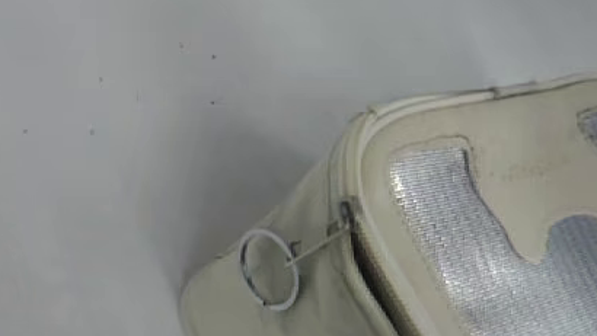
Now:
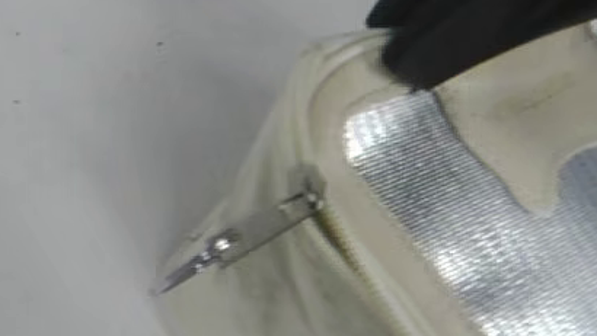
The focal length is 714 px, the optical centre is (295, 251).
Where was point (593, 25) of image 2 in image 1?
[586, 124]
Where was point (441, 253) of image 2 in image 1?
[451, 278]
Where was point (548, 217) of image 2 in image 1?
[535, 264]
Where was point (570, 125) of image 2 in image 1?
[559, 196]
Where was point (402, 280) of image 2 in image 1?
[422, 291]
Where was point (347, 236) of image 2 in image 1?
[386, 250]
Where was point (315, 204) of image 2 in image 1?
[365, 222]
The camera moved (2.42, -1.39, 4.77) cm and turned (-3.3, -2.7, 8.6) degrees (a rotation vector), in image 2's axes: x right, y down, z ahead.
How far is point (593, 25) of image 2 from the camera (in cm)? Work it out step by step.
In image 1: (586, 124)
Lens distortion: small
With the camera's turn undone = (586, 124) rotated by (3.3, 2.7, -8.6) degrees = (604, 32)
Shift in x = 604 - 593 = 11 px
Pixels from centre = 604 - 295 = 309 px
Depth = (focal length * move right - pixels from centre * move ahead) / shift = (714 * 2.42 - 309 * 4.77) / 11 = (1727.88 - 1473.93) / 11 = 253.95 / 11 = 23.1 cm
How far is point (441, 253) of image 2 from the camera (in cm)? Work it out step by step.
In image 1: (451, 278)
Lens distortion: small
With the camera's turn undone = (451, 278) rotated by (3.3, 2.7, -8.6) degrees = (486, 211)
Shift in x = 486 - 441 = 45 px
Pixels from centre = 486 - 295 = 191 px
Depth = (focal length * move right - pixels from centre * move ahead) / shift = (714 * 2.42 - 191 * 4.77) / 45 = (1727.88 - 911.07) / 45 = 816.81 / 45 = 18.2 cm
